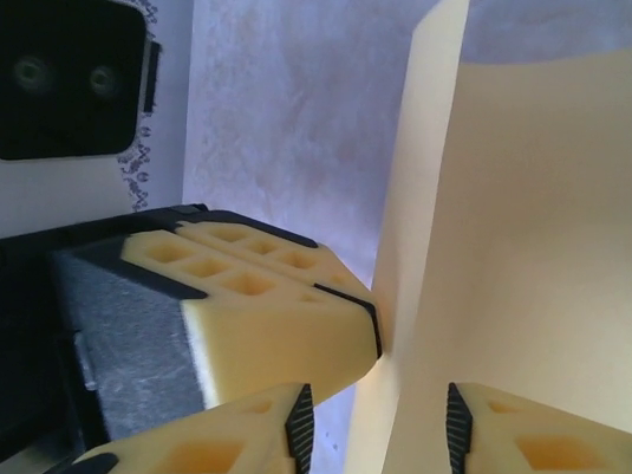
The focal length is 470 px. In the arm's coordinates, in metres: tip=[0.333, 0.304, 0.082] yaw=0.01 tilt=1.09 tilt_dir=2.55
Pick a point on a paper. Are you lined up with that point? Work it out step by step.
Paper: pixel (565, 266)
Spot straight below the gripper: (588, 363)
Error right in the picture ~ -0.006 m
Error up in the picture ~ 0.027 m
Picture right, in the arm's axes = (cos(yaw), sin(yaw)) = (cos(0.01), sin(0.01)) = (1.000, 0.010)
Picture up, in the arm's axes = (-sin(yaw), cos(yaw)) = (-0.010, 1.000)
Move = error right * picture right + error up * picture up = -0.006 * (1.000, 0.010) + 0.027 * (-0.010, 1.000) = (-0.006, 0.027) m
Target = tip + move = (0.333, 0.304) + (-0.006, 0.027) = (0.327, 0.331) m
Distance to move = sqrt((-0.006)**2 + 0.027**2) = 0.028 m
Lined up (within 0.02 m)? 0.028 >= 0.02, so no
